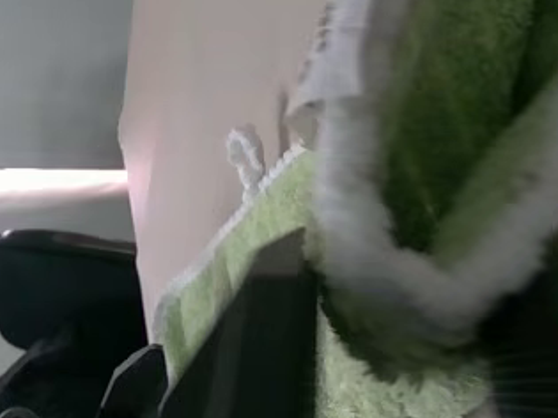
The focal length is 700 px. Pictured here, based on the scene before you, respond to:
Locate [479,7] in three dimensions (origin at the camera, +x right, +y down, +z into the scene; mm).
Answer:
(26, -26, 87)

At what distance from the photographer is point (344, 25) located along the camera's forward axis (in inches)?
2.88

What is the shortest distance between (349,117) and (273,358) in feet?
0.09

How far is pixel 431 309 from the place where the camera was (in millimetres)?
70

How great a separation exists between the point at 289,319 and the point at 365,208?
14mm

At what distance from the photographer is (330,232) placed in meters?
0.07

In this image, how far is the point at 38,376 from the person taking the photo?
928 millimetres

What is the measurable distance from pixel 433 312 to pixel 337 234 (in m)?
0.01

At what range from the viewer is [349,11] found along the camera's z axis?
7.3 centimetres

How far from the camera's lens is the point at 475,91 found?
8.9 cm

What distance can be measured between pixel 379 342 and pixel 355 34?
3.3 centimetres

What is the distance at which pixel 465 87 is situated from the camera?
0.09 m

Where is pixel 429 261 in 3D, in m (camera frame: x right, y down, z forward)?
(0.016, 0.005, 0.073)

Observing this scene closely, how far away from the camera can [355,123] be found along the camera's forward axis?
0.07 m

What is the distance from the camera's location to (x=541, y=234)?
0.241 ft

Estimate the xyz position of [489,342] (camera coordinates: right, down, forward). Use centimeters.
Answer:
(2.2, 1.4, 7.1)

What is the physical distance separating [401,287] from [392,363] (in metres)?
0.01
